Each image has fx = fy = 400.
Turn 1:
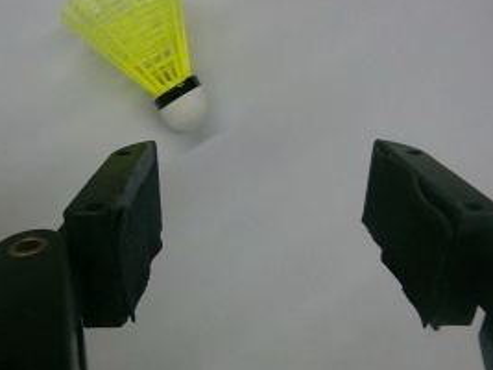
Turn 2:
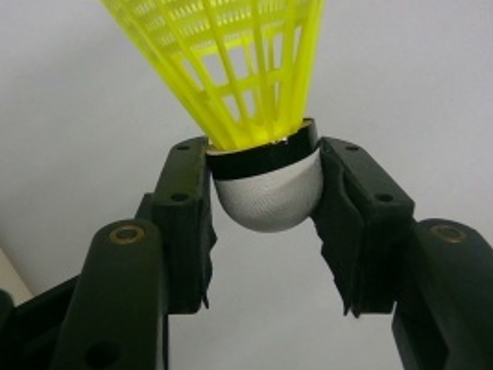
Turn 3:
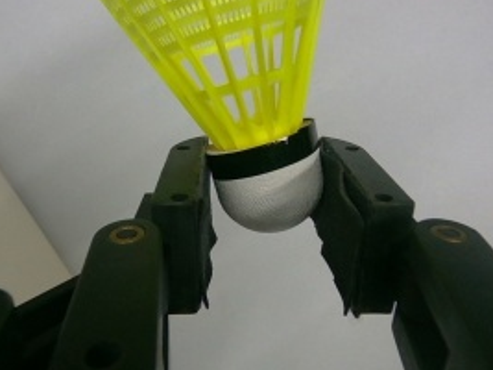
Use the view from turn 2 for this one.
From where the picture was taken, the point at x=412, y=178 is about 21.8 cm away.
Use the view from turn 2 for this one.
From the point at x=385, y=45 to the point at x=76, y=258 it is 19.9 cm.
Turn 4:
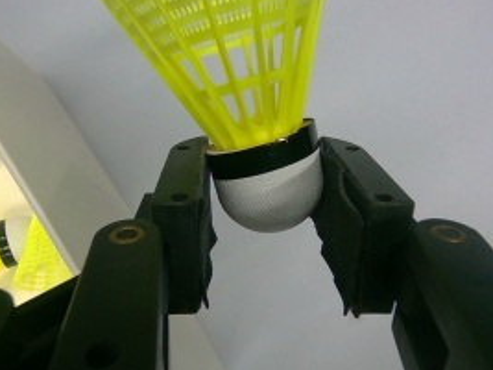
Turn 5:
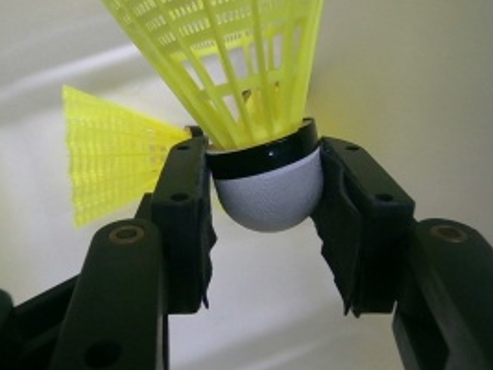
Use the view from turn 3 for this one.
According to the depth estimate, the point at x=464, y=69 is 24.5 cm from the camera.
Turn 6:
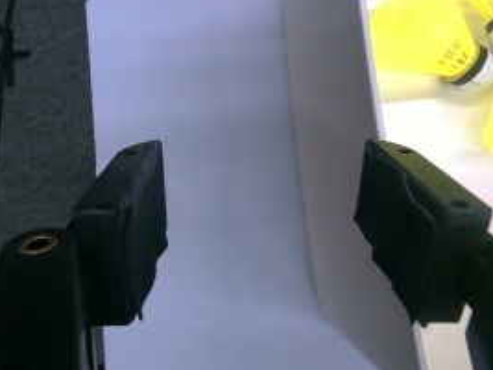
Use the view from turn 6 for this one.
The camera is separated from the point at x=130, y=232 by 8.0 cm.
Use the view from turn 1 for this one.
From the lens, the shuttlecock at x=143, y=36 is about 19.0 cm away.
